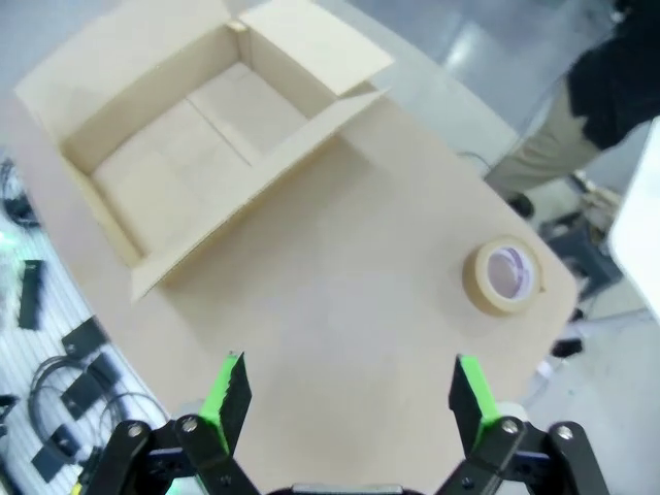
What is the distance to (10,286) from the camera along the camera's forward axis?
619mm

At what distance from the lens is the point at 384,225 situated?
0.547 m

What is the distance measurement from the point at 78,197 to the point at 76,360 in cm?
31.1

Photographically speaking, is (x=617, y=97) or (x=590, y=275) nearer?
(x=617, y=97)

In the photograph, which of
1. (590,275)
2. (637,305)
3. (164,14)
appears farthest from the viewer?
(637,305)

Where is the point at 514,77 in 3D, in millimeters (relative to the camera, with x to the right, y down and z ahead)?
(1064, -1035, 1813)

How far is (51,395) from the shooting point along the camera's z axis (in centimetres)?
56.9

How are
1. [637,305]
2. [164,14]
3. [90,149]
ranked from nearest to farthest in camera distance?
[164,14], [90,149], [637,305]

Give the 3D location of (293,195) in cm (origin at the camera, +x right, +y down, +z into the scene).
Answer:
(-5.6, -9.0, 55.0)

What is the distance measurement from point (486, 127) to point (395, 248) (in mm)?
1480

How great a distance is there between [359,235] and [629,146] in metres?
1.703

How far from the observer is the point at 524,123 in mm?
1722

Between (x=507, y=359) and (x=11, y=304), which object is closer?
(x=507, y=359)

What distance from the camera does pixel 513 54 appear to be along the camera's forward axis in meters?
1.873

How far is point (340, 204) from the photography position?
0.550m

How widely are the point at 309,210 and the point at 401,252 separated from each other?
147mm

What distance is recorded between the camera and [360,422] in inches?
18.55

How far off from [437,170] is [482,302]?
0.730 feet

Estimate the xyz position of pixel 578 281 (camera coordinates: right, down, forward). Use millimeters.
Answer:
(968, 98, 1237)

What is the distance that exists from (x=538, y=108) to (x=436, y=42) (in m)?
0.691

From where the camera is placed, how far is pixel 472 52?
183.7 cm

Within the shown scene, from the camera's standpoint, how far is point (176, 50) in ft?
1.589

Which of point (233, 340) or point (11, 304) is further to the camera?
point (11, 304)
